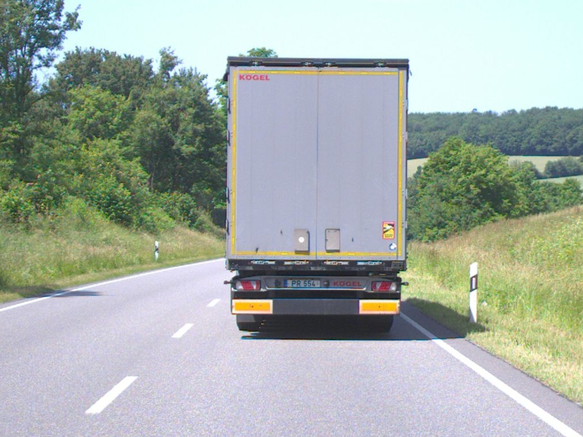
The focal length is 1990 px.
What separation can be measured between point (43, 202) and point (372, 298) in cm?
5320

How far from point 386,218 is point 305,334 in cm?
330

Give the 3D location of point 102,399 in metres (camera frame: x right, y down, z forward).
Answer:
(-1.72, 1.64, 18.14)

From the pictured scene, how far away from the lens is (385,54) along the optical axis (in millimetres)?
26955

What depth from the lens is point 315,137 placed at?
88.7 ft

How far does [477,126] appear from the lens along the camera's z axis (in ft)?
88.6

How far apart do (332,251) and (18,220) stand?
4890 cm

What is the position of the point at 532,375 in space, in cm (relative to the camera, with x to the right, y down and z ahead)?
(260, 168, 2138)

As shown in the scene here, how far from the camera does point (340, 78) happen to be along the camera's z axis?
2704 cm

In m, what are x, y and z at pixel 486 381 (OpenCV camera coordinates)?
(2.00, 1.67, 20.35)

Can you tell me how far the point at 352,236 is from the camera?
27.0 metres

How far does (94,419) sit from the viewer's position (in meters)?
16.1

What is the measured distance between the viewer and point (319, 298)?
28294mm

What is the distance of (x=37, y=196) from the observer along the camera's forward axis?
7984 cm

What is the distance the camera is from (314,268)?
27076 mm
